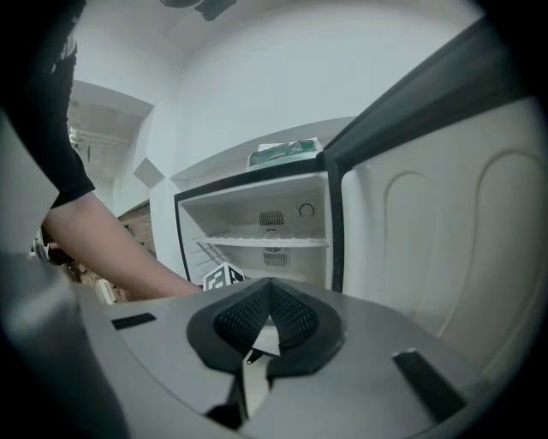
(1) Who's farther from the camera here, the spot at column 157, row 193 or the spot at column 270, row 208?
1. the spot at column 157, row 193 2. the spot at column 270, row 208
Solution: 1
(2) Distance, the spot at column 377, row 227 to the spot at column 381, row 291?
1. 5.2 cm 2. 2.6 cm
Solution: 1
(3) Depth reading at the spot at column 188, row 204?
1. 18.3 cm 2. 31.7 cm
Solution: 2
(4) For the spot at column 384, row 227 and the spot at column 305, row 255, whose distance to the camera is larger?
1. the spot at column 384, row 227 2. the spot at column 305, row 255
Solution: 2
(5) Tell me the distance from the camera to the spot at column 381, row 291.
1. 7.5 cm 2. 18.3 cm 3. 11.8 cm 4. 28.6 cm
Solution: 1
